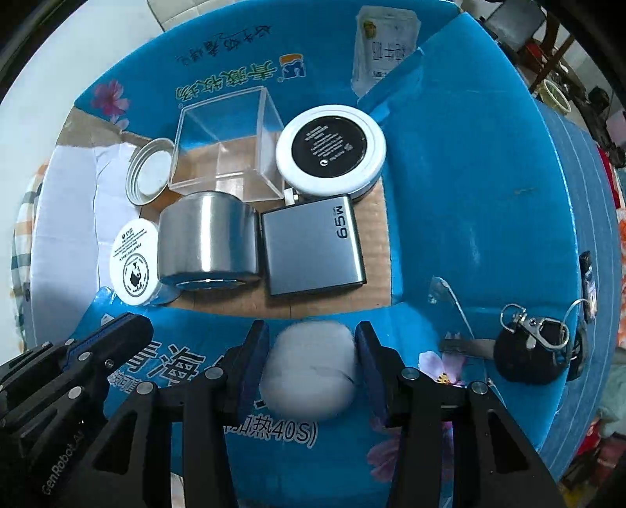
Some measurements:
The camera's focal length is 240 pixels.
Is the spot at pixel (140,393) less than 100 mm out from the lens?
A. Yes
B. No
A.
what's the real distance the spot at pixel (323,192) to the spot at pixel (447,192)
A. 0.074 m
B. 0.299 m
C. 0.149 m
A.
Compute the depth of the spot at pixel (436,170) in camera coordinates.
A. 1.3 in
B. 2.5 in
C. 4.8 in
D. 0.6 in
C.
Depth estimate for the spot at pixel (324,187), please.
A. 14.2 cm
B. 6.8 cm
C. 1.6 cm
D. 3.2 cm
A.
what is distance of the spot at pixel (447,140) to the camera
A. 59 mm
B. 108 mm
B.
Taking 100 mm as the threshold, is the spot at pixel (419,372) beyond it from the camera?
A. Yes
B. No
B.
